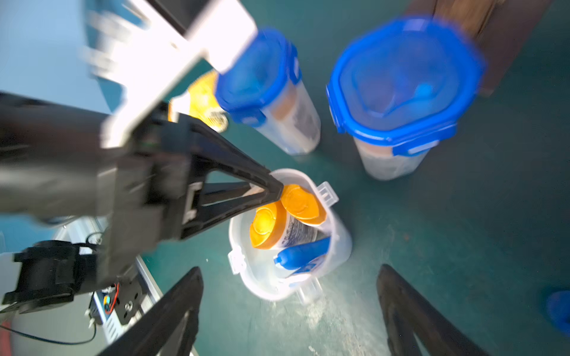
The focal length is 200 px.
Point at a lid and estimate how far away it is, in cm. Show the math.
Position in the image: (402, 85)
Opposite edges: (340, 57), (467, 107)
Size in pixels = sqrt((467 - 340)**2 + (107 - 57)**2) = 136 px
Actual size ~ 9.1 cm
Depth = focal length * actual size / size in pixels = 200 * 9.1 / 136 = 13.4 cm
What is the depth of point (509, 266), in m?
0.192
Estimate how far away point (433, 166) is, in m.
0.241
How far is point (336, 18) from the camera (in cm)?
37.1
